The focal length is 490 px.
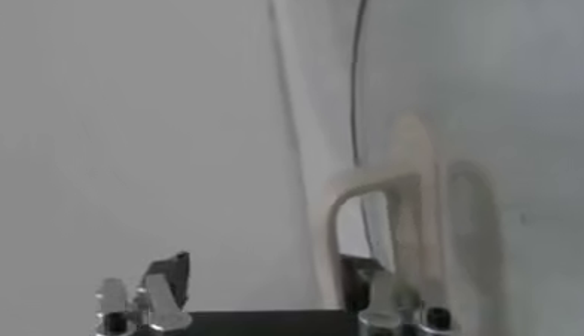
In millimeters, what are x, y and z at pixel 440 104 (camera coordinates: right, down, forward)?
(63, -27, 219)

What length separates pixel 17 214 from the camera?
51.9 centimetres

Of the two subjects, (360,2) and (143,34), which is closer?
(360,2)

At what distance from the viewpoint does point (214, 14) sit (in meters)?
0.524

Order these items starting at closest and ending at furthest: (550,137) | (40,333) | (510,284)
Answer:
(550,137) → (510,284) → (40,333)

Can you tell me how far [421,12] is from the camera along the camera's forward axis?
8.59 inches

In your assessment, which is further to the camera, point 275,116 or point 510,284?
point 275,116

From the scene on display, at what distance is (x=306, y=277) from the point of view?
603 mm

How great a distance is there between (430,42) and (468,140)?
0.046 meters

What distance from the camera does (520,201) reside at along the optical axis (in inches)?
7.09

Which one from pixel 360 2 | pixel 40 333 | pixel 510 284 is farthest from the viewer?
pixel 40 333

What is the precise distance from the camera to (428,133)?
259 millimetres

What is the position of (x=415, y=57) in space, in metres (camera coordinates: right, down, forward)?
(0.057, -0.052, 0.233)

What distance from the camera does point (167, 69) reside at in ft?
1.719

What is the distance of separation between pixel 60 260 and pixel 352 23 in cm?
43.1

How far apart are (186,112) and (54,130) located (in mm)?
147

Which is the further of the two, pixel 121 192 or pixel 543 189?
pixel 121 192

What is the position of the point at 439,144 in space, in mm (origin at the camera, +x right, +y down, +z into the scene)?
(73, -12, 255)

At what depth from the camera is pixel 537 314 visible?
0.186m

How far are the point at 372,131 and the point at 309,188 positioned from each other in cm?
23.3

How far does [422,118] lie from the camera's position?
26.2cm

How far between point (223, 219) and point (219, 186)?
39 mm

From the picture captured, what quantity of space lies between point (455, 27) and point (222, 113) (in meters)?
0.379
